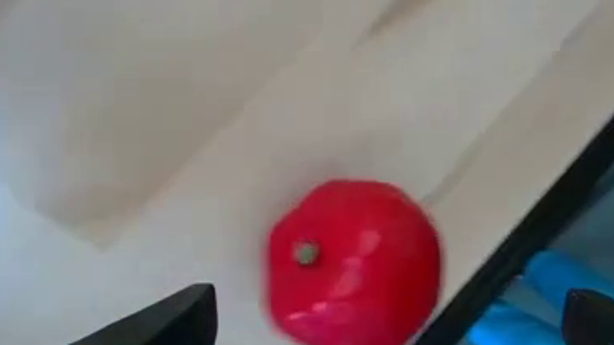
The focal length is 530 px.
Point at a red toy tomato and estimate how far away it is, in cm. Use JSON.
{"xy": [355, 247], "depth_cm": 17.3}
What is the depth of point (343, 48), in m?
0.215
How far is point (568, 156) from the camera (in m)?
0.273
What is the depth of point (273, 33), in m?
0.203
